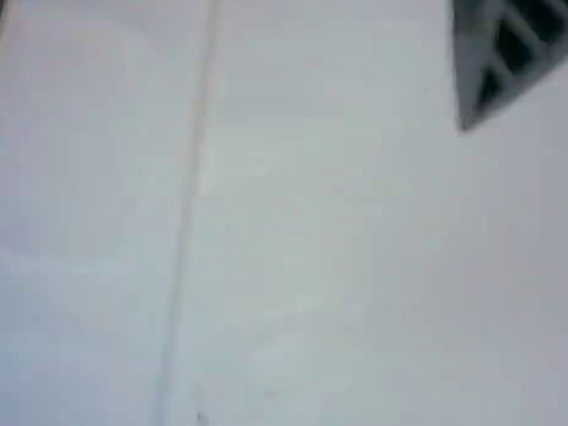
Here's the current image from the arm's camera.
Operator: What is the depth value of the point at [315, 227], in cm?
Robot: Its depth is about 25 cm.
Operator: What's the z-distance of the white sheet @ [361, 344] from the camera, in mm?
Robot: Its depth is about 244 mm.
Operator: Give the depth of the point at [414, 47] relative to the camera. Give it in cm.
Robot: 26 cm from the camera.
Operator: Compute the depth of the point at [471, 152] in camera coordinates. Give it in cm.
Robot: 26 cm, roughly.
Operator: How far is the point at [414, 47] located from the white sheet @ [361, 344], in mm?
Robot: Straight line: 139 mm.
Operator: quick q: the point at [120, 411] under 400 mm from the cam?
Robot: Yep.
